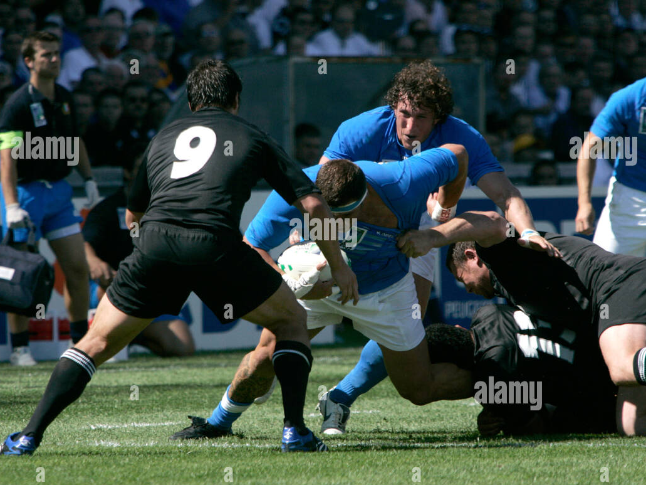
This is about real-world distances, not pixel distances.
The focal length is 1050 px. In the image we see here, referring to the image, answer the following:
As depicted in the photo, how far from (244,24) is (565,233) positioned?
14.7ft

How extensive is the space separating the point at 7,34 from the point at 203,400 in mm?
5839

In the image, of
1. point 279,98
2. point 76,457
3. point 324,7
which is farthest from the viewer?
point 324,7

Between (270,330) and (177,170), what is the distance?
82 centimetres

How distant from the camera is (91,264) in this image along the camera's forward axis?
870 centimetres

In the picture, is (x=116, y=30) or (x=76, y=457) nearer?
(x=76, y=457)

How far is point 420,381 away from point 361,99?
619cm

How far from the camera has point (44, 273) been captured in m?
7.45

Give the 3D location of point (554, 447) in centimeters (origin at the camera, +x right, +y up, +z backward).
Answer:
(106, -94, -480)

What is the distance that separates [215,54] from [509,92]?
12.5 feet

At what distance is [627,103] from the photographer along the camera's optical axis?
725 cm

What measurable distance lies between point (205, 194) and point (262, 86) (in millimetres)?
6379

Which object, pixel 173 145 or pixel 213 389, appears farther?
pixel 213 389

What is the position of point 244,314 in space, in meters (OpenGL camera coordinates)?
(-0.33, -0.30, -4.43)

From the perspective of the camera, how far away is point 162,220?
173 inches

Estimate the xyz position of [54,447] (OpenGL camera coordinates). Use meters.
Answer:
(-1.22, -0.93, -4.77)

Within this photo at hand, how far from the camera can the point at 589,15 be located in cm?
1477

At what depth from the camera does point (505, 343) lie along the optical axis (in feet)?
17.4

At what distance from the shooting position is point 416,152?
5712 mm

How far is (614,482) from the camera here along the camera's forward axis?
3944 mm

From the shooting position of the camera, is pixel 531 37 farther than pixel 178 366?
Yes

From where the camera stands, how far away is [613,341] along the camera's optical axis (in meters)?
4.90

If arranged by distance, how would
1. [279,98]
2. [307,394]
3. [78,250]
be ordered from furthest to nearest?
[279,98] > [78,250] > [307,394]
